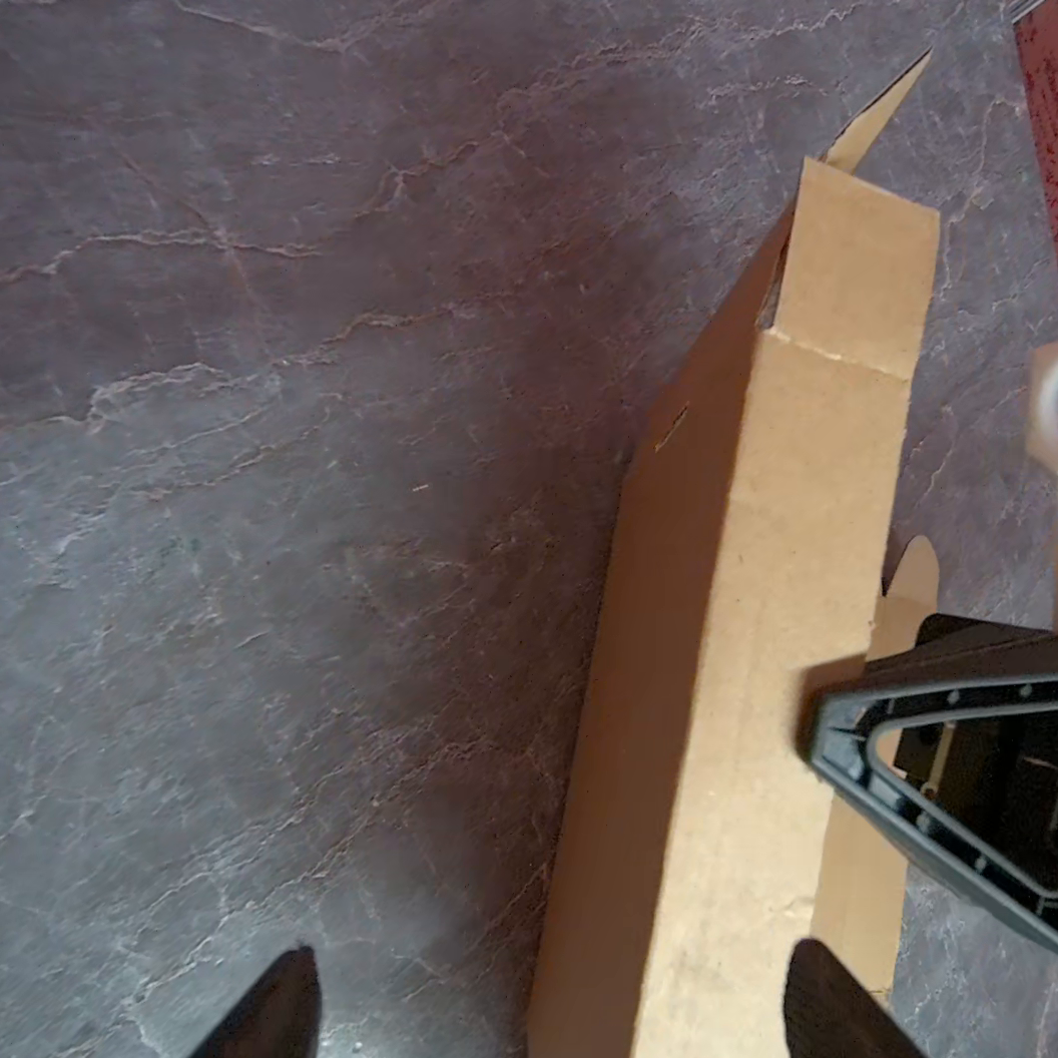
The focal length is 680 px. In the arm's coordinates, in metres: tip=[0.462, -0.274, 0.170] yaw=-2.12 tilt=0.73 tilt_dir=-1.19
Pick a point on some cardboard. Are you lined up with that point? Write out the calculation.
Cardboard: at (755, 503)
Spot straight below the gripper: (326, 800)
Offset right in the picture ≈ 0.058 m
Offset up in the picture ≈ 0.073 m
Picture right, in the arm's axes = (cos(yaw), sin(yaw)) = (cos(-2.12), sin(-2.12)) = (-0.522, -0.853)
Picture up, in the arm's axes = (-sin(yaw), cos(yaw)) = (0.853, -0.522)
Move = offset right × picture right + offset up × picture up = 0.058 × (-0.522, -0.853) + 0.073 × (0.853, -0.522) = (0.032, -0.088) m
New position = tip + move = (0.462, -0.274) + (0.032, -0.088) = (0.494, -0.362) m
Length of the move = √(0.032² + (-0.088)²) = 0.094 m
Lined up (within 0.02 m)? 0.094 ≥ 0.02, so no
